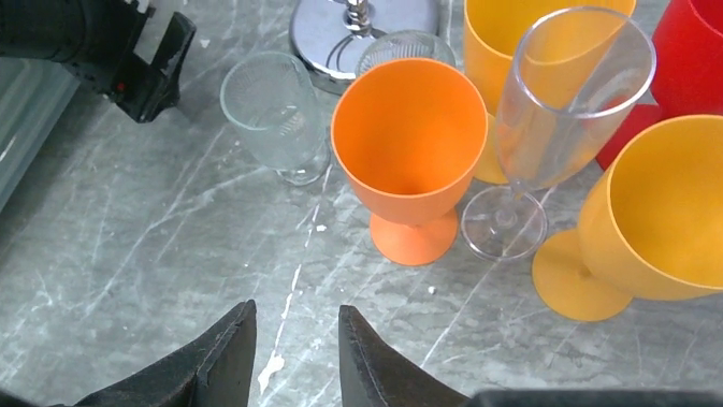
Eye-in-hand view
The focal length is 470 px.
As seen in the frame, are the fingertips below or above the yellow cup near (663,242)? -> below
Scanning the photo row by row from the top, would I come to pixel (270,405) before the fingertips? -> no
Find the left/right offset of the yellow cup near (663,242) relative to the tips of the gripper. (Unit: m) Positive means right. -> +0.218
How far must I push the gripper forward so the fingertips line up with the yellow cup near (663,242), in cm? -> 10.6
